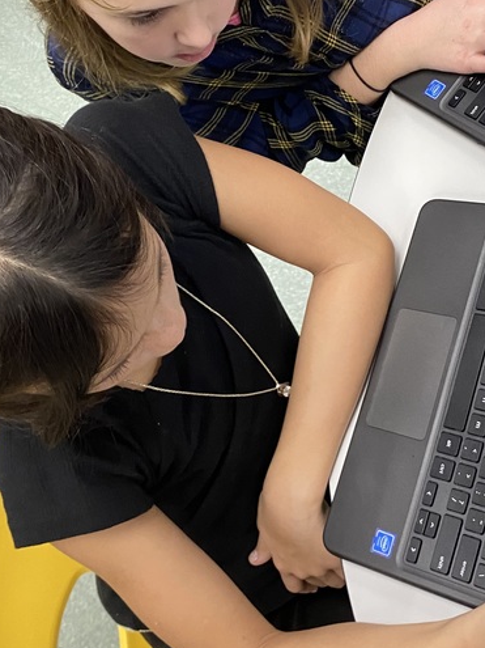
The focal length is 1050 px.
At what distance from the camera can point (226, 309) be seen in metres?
0.97

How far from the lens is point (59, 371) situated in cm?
72

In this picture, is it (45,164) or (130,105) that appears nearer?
(45,164)

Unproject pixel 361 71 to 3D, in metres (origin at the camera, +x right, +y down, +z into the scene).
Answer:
(0.11, -0.24, 0.99)

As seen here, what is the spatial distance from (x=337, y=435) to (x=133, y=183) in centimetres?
27

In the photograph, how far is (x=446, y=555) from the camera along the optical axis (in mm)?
767

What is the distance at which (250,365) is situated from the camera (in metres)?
0.98

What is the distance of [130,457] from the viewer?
86cm

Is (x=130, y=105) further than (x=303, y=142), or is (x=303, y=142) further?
(x=303, y=142)

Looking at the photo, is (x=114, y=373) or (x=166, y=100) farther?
(x=166, y=100)

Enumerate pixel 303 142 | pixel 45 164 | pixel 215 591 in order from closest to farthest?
pixel 45 164 < pixel 215 591 < pixel 303 142

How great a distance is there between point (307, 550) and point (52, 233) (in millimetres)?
354

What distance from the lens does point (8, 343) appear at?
27.4 inches

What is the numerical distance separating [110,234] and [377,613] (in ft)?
1.10

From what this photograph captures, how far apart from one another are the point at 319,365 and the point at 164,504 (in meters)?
0.19

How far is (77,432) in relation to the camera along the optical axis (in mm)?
828

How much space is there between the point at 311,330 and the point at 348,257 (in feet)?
0.23

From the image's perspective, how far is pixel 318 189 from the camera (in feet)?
3.11

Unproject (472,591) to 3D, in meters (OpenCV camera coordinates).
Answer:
(0.16, 0.18, 0.75)

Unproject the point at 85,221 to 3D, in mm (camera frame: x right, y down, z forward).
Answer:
(-105, -68, 702)

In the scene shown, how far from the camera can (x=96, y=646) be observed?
5.59ft

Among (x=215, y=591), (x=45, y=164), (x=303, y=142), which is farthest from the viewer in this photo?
(x=303, y=142)

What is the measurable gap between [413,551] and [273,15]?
0.53 metres
